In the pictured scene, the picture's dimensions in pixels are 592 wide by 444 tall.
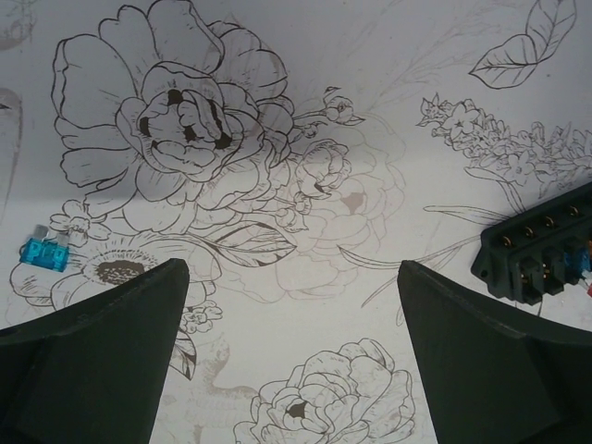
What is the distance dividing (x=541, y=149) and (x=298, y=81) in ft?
0.512

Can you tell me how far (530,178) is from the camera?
0.224 m

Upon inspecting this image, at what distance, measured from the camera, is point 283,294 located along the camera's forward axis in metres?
0.215

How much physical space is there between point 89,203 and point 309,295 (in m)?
0.129

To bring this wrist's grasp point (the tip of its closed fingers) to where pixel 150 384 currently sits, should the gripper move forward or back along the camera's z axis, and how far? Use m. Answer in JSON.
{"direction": "back", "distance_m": 0.037}

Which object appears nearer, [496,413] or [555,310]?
[496,413]

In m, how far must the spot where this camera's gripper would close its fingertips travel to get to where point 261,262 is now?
0.056

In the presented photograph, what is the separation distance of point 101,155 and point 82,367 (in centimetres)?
11.6

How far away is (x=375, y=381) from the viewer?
259mm

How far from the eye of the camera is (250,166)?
0.183m

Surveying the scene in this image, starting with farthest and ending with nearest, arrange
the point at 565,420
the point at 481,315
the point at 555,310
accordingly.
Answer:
the point at 555,310
the point at 481,315
the point at 565,420

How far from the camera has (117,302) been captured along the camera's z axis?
0.314 ft

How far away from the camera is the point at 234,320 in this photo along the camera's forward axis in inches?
8.43

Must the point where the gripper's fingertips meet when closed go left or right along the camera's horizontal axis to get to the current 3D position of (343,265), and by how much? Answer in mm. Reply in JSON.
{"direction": "right", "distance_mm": 34}

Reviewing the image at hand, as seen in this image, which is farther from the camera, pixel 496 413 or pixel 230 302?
pixel 230 302

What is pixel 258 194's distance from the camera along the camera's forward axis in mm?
189

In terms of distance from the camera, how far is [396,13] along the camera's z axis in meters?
0.171

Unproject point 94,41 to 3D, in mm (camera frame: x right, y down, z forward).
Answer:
(-84, -76, 149)

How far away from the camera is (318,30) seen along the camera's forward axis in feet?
0.545

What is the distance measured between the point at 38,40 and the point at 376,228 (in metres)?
0.182

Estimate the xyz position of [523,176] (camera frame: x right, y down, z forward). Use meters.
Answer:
(0.140, -0.029, 0.221)

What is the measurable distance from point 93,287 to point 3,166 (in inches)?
2.75

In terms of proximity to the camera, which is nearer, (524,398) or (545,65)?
(524,398)

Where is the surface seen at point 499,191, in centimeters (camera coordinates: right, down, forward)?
(12.6, -1.9, 22.2)

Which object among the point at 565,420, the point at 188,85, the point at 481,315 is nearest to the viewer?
the point at 565,420

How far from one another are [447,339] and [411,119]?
127mm

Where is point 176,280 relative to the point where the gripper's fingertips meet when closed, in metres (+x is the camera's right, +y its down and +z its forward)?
(-0.039, 0.004, -0.013)
